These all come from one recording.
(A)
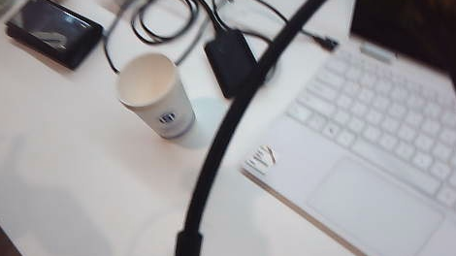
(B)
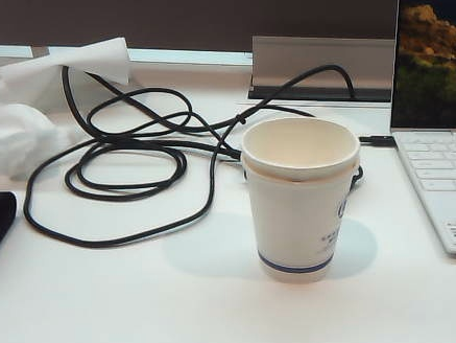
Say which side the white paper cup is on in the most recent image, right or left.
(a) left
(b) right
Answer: b
